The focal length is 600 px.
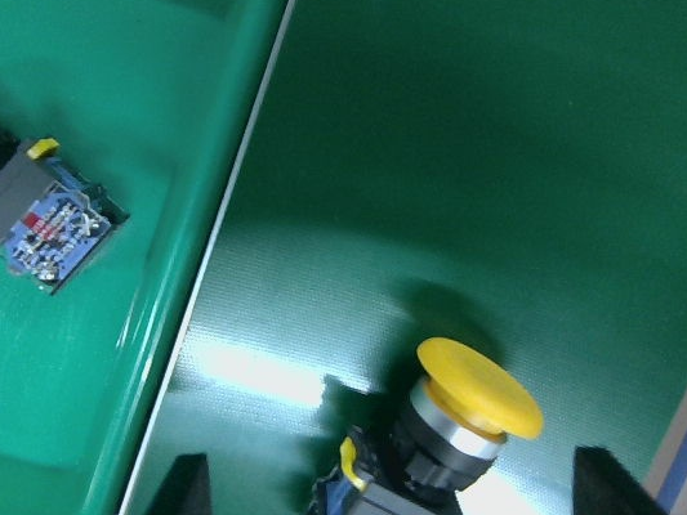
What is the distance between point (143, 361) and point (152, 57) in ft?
0.364

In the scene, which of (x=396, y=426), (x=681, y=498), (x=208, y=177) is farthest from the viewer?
(x=681, y=498)

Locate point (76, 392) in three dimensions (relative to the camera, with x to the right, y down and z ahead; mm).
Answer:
(-108, 54, 242)

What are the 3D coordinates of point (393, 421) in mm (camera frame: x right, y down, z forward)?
(15, 48, 178)

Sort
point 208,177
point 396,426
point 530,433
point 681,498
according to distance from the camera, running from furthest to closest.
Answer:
point 681,498, point 208,177, point 396,426, point 530,433

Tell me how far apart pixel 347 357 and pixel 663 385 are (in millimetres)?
96

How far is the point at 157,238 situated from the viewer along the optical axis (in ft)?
0.741

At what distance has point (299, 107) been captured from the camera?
159 millimetres

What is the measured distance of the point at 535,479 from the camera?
184 millimetres

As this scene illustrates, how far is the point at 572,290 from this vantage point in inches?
6.84

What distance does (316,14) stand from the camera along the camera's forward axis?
15.5 cm

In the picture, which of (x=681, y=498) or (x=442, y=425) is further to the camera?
(x=681, y=498)

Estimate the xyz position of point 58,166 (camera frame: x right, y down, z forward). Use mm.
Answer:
(-99, -32, 209)

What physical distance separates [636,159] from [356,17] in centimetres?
8.7

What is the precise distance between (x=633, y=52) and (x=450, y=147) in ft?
0.182

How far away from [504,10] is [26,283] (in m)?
0.197

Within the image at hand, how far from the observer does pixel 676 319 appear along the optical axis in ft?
0.580

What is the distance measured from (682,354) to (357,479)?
0.338 ft

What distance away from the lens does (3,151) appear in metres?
0.200

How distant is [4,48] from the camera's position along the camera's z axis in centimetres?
21.4

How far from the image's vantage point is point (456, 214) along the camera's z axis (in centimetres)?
16.8

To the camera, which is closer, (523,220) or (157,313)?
(523,220)

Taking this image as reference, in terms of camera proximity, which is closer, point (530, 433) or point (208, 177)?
point (530, 433)
